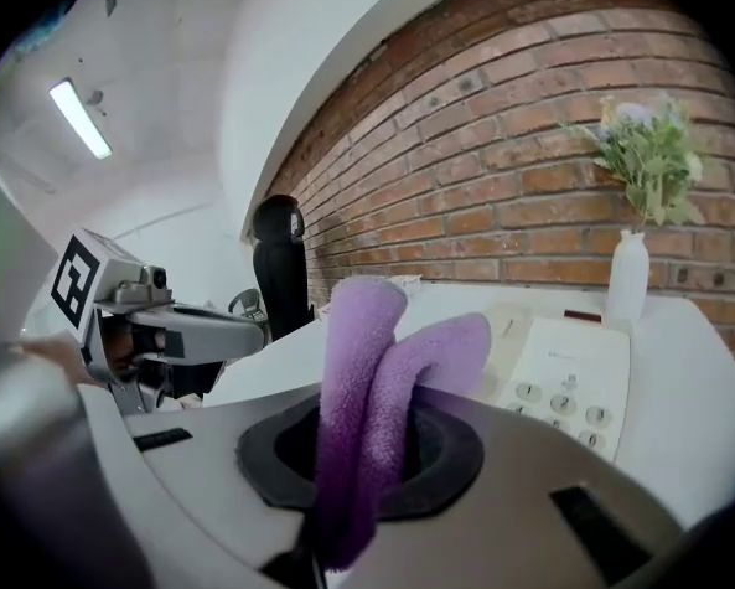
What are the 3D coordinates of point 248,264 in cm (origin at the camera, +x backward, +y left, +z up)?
(-261.9, 186.3, 45.4)

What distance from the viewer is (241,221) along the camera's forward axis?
5.826 ft

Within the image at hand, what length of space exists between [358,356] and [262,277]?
53.9 cm

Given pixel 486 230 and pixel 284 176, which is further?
pixel 284 176

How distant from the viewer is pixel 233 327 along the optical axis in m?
0.123

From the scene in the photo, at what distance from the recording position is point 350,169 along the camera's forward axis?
57.1 centimetres

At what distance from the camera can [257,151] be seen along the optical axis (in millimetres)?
765

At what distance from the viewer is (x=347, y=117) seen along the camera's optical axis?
472 mm

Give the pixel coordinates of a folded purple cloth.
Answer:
(368, 393)

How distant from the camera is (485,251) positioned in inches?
15.02

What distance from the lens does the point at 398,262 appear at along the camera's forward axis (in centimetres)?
59.3

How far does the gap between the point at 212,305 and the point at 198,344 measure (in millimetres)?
3199

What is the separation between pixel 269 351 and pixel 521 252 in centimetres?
59.2

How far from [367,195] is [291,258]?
366mm

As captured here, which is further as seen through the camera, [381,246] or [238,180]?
[238,180]

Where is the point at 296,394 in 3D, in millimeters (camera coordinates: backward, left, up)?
(-83, 34, -49)

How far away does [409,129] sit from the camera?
37.2 centimetres

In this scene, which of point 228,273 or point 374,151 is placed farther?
point 228,273
